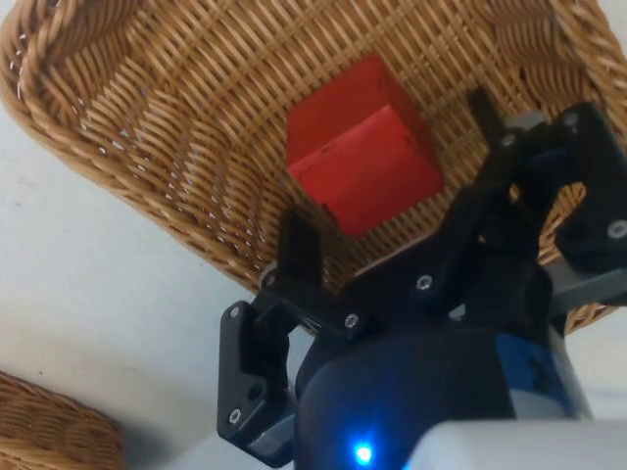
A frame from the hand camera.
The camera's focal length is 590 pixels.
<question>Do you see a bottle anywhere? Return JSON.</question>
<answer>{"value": false}</answer>
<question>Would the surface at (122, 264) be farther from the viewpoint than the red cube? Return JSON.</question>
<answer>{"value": true}</answer>
